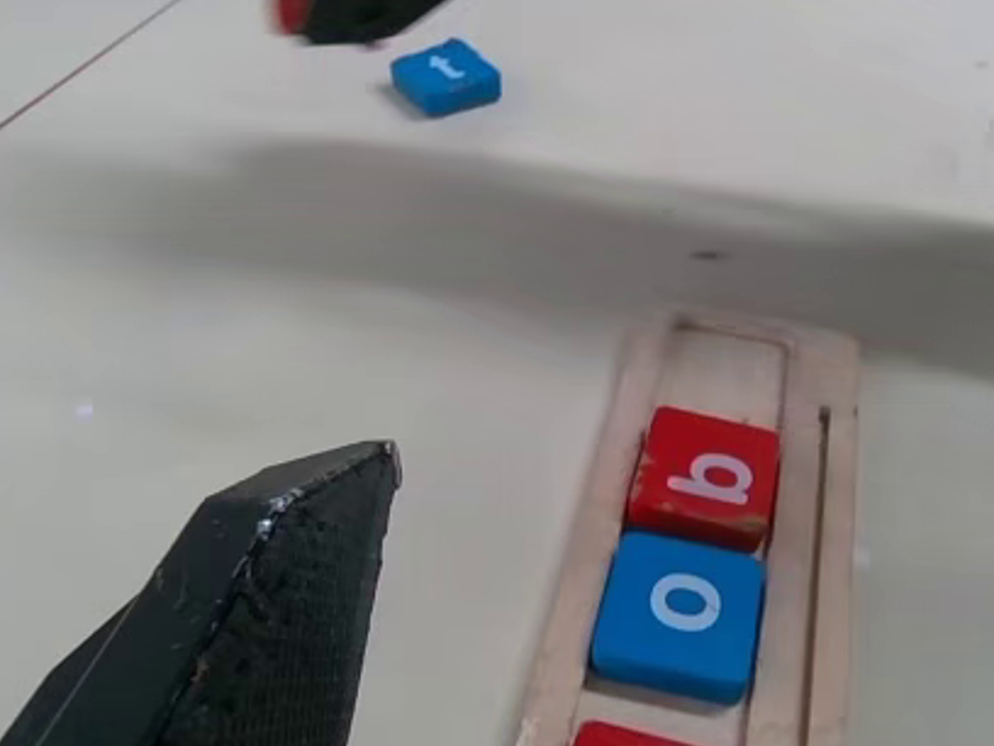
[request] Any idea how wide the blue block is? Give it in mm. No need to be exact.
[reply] 38 millimetres.
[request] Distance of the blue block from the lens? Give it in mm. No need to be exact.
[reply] 344 millimetres.
